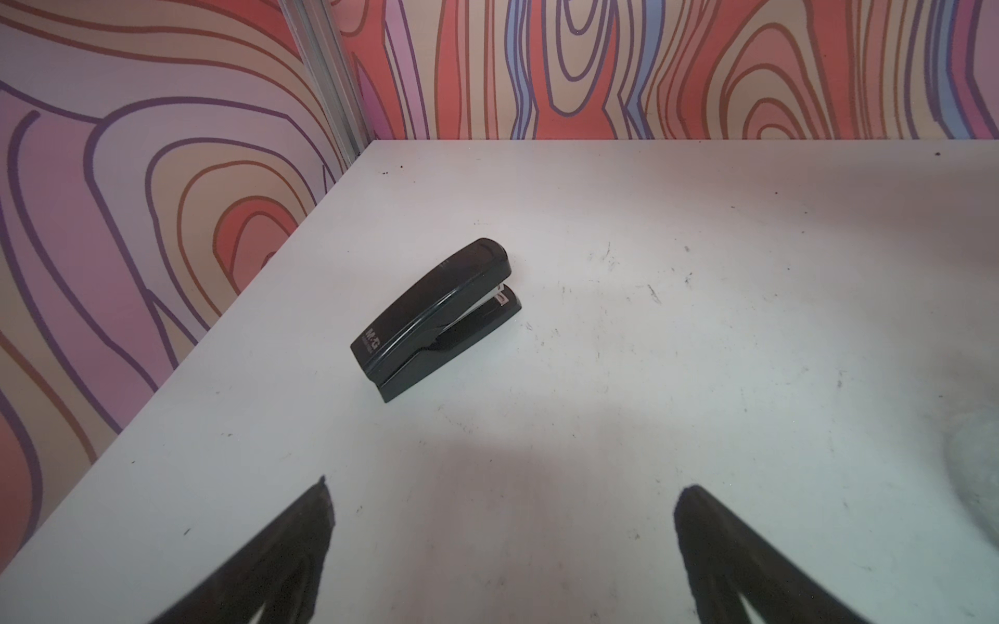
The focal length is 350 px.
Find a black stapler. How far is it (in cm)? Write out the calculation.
Pixel: (459, 302)
Edges: (362, 369), (509, 266)
Size in pixels = √((509 - 362)² + (369 - 266)²) = 179 px
Physical size ≈ 9.7 cm
Depth = focal length × physical size / size in pixels = 350 × 9.7 / 179 = 19.0 cm
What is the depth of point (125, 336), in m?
0.24
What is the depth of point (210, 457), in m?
0.19
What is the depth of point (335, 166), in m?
0.44
